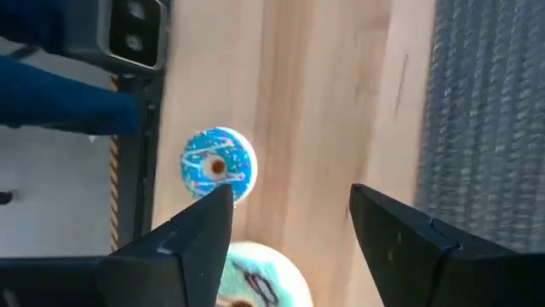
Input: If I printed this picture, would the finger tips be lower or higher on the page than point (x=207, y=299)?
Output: higher
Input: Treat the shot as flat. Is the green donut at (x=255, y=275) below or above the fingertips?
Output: below
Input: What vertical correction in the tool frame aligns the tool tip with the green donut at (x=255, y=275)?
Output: 6.3 centimeters down
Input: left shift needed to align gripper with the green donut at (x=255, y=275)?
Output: yes
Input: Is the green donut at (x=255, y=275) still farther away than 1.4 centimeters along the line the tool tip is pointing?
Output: yes
